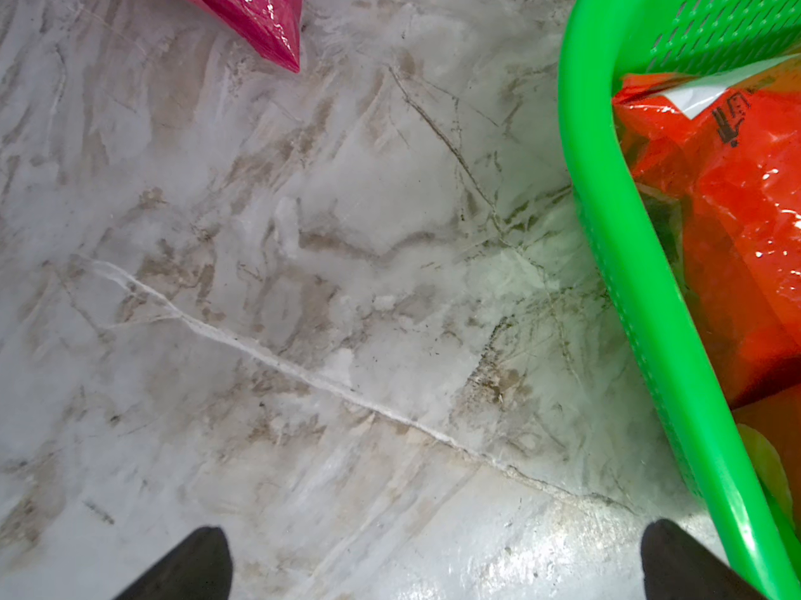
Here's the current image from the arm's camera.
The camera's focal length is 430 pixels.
In the wrist camera view, aligning the jaws with the pink bag at (257, 4) takes a move of 76 millimetres left and 113 millimetres up.
In the pointing direction, the distance still to close between the jaws and the pink bag at (257, 4) is 156 millimetres.
